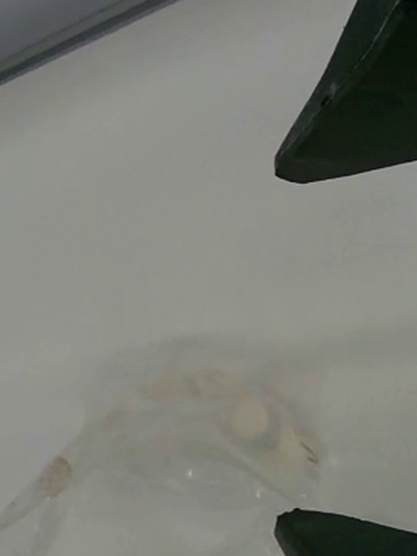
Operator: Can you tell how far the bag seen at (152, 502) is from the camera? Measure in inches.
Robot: roughly 21 in
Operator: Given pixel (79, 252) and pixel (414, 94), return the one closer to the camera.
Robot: pixel (414, 94)
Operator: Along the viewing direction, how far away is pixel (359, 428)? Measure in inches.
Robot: roughly 18 in
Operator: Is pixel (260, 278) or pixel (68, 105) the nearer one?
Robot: pixel (260, 278)
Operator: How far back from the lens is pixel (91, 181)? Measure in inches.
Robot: roughly 22 in
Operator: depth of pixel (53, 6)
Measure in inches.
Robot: roughly 22 in
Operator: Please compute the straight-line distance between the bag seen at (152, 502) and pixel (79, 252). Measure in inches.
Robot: roughly 10 in
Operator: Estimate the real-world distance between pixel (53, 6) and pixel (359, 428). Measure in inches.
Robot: roughly 18 in
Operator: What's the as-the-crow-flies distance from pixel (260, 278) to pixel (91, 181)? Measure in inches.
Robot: roughly 7 in
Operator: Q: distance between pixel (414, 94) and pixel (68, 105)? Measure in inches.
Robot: roughly 20 in
